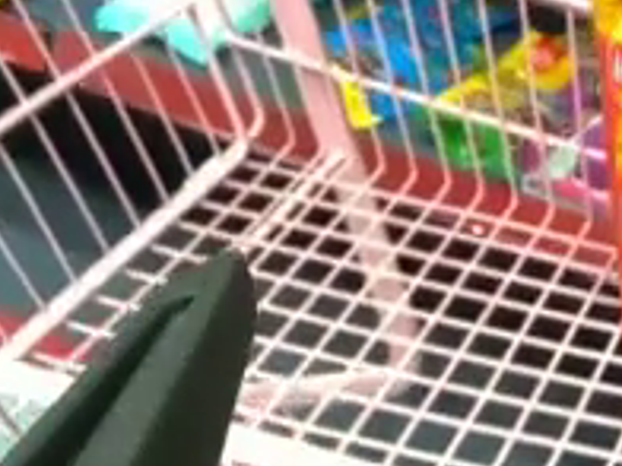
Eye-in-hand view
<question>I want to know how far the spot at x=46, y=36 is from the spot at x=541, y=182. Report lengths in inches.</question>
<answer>19.1</answer>
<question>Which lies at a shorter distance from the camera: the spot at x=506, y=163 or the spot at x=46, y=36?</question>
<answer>spot at x=506, y=163</answer>
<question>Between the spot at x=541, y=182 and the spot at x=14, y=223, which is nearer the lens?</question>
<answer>spot at x=541, y=182</answer>
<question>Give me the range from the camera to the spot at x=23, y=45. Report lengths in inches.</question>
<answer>40.9</answer>
